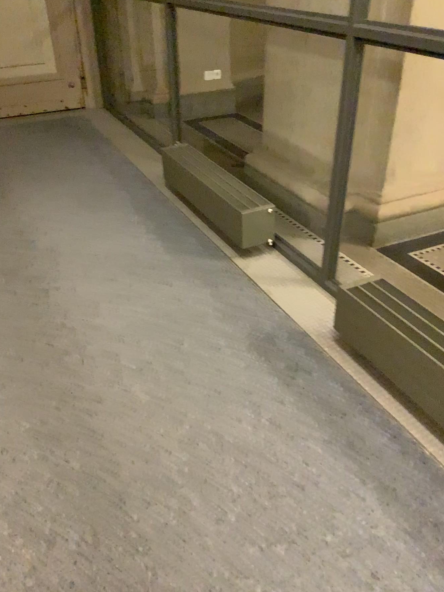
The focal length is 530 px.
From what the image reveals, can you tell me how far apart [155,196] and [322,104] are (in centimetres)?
131

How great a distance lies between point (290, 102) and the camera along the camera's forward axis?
10.1ft

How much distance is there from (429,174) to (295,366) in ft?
5.44

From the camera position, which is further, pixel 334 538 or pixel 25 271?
pixel 25 271

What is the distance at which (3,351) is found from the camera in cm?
219

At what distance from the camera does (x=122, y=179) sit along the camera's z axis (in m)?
3.87

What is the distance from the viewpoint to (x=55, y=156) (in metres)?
4.30

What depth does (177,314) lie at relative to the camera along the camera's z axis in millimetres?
2418

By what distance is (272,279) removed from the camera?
2.66 metres

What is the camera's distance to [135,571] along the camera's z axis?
4.66 ft

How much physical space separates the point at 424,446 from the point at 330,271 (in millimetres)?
1094

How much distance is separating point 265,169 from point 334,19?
4.61ft

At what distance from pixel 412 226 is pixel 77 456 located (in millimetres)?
2264

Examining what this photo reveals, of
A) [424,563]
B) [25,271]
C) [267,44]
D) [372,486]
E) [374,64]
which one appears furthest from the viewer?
[267,44]

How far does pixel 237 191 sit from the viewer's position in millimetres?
2910

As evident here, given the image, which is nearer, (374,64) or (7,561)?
(7,561)

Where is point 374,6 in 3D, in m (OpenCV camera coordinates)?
(0.72, -1.36, 2.46)

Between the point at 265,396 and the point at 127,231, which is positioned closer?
the point at 265,396

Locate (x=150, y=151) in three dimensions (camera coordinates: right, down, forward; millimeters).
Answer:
(-583, -1171, 4261)

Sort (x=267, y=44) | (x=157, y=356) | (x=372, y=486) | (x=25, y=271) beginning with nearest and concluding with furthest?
(x=372, y=486) < (x=157, y=356) < (x=25, y=271) < (x=267, y=44)

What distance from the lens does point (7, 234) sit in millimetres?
3136

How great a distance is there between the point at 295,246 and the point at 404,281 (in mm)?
940

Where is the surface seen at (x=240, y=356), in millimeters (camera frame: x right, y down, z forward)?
(74, 246, 2162)
